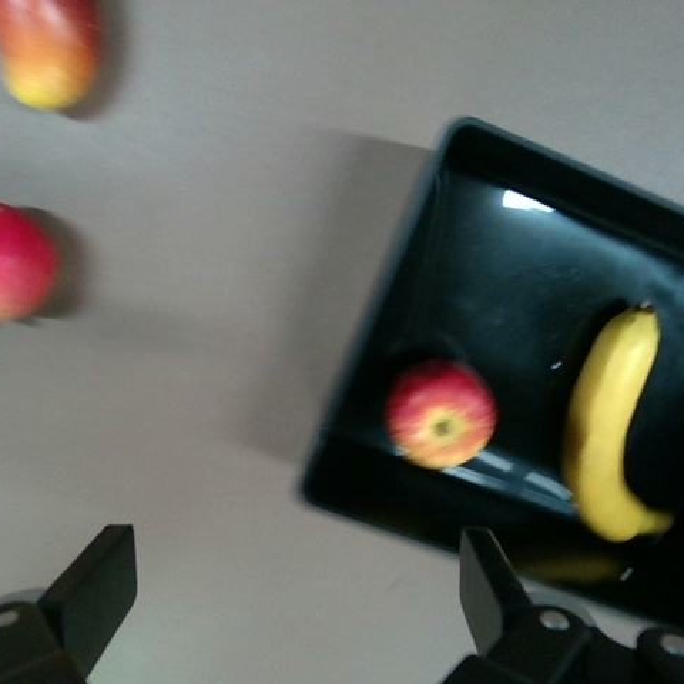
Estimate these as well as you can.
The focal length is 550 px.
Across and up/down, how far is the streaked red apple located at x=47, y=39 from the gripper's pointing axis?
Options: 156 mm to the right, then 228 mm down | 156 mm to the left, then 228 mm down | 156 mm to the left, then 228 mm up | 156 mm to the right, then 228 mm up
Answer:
156 mm to the left, then 228 mm up
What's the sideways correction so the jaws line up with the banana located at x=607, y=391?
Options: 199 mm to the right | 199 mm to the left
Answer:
199 mm to the right
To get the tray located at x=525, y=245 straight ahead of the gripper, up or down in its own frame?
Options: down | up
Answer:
up
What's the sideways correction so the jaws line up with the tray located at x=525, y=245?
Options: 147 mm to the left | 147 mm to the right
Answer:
147 mm to the right
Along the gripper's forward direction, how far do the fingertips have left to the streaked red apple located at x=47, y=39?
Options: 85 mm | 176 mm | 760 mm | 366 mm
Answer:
176 mm
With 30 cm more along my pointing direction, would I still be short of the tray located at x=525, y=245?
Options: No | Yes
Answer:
No
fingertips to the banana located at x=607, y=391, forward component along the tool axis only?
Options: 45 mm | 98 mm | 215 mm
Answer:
215 mm
